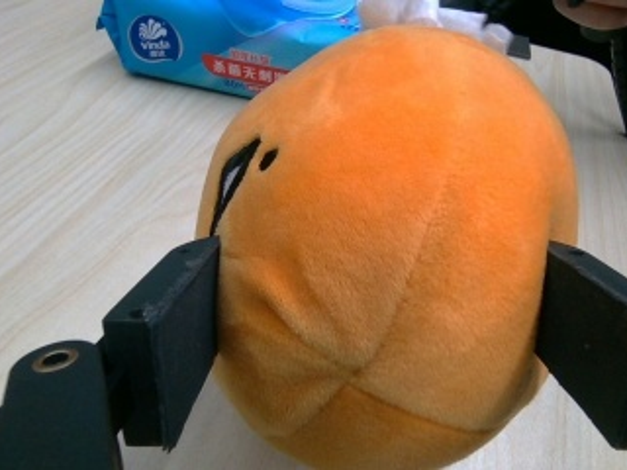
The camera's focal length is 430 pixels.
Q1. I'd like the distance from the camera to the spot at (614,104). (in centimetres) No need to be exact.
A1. 33 centimetres

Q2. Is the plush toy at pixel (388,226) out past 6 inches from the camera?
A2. no

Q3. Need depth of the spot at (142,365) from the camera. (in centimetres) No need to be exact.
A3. 7 centimetres

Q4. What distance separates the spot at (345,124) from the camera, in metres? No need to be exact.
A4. 0.07 metres

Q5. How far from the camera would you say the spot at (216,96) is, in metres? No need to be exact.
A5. 0.28 metres

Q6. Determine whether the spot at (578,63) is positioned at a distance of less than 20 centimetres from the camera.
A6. no

